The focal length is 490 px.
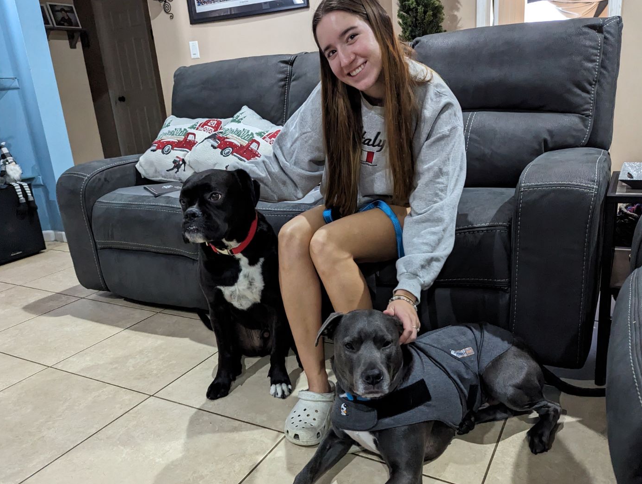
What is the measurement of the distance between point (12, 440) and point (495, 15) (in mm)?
3971

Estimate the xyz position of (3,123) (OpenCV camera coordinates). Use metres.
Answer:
(-2.20, -0.82, 3.53)

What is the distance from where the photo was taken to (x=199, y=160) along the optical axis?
2279mm

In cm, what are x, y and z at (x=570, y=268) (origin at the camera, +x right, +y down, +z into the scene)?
(68, 7, 132)

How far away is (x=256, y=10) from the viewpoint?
3829 millimetres

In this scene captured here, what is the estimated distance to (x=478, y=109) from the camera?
200 centimetres

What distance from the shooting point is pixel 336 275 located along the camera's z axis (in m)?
1.37

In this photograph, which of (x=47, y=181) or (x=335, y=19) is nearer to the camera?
(x=335, y=19)

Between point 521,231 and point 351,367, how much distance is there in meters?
0.63

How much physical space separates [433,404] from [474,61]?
142cm

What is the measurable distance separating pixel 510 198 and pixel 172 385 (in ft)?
4.19

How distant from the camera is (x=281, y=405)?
1.52 m

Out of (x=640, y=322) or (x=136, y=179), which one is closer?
(x=640, y=322)

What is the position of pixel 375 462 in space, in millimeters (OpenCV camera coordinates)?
(138, 558, 1236)

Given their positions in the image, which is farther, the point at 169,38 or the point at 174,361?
the point at 169,38

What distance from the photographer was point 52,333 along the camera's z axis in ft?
7.11

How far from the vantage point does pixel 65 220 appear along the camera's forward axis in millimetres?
2394

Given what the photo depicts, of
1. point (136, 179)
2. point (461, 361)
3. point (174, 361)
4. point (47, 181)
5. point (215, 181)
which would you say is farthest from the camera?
point (47, 181)

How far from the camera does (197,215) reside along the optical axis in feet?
4.70

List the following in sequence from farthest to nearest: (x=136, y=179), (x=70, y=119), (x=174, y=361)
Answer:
(x=70, y=119) > (x=136, y=179) > (x=174, y=361)

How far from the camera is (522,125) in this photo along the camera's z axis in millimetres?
1844

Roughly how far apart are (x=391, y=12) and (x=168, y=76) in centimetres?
194

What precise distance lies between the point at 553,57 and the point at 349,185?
0.99m
